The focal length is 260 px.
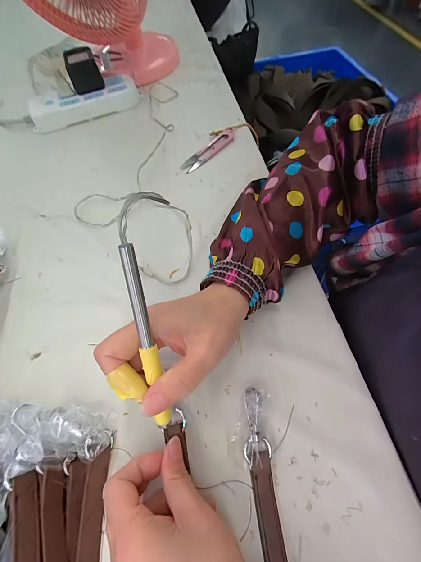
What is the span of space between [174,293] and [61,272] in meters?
0.141

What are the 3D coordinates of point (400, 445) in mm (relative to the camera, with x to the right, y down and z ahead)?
(146, 126, 197)

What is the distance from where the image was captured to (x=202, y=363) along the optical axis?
17.0 centimetres

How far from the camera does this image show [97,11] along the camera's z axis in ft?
1.480

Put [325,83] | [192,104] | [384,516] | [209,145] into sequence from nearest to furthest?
[384,516] → [209,145] → [192,104] → [325,83]

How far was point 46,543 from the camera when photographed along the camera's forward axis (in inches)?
7.08

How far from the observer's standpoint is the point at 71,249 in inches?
12.94

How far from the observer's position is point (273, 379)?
23.6cm

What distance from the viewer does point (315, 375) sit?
0.234 m

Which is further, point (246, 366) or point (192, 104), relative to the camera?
point (192, 104)

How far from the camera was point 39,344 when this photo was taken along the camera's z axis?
0.891 ft

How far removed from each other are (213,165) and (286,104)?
52.3 centimetres

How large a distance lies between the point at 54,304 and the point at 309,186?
11.66 inches

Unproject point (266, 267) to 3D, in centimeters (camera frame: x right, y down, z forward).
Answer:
(4.9, -1.2, 22.6)

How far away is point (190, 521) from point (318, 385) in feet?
0.460

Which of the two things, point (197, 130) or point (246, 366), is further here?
point (197, 130)

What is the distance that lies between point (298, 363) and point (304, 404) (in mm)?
35

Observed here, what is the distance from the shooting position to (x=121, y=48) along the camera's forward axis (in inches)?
20.60

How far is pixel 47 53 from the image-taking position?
60.3 cm

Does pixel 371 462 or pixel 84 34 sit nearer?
pixel 371 462

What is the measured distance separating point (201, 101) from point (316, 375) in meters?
0.481

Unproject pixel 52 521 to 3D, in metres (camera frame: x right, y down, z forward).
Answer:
(-0.110, 0.168, 0.185)

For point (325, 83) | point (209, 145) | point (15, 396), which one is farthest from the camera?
point (325, 83)
